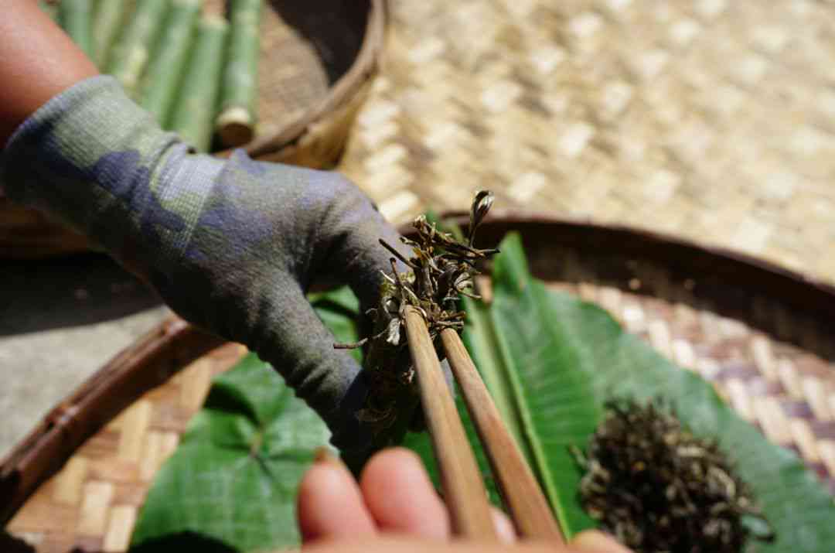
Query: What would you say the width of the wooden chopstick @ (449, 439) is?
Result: 10 mm
